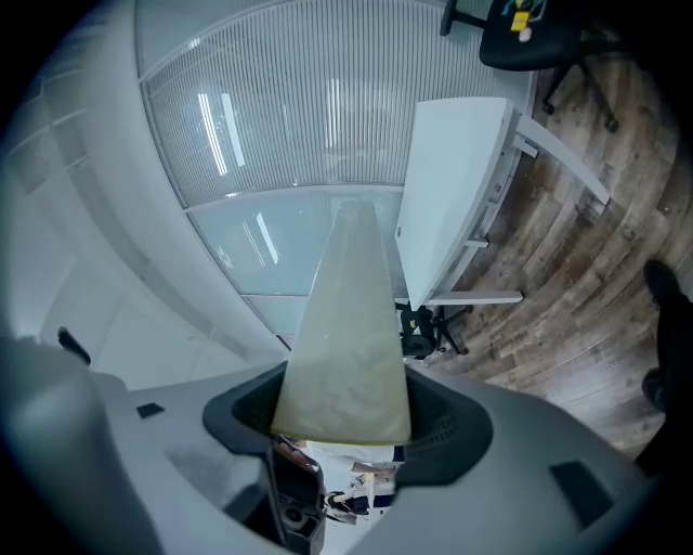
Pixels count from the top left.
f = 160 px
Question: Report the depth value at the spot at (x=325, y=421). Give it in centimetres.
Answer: Its depth is about 6.8 cm.

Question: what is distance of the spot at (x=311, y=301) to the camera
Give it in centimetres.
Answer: Roughly 12.0 cm from the viewpoint.

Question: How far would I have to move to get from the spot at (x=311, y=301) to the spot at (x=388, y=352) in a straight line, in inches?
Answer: My estimate is 2.5 in.

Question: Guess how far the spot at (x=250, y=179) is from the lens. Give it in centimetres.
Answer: Roughly 81.2 cm from the viewpoint.

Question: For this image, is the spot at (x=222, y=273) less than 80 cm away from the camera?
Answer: no

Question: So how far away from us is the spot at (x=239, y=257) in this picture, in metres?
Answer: The depth is 1.292 m.

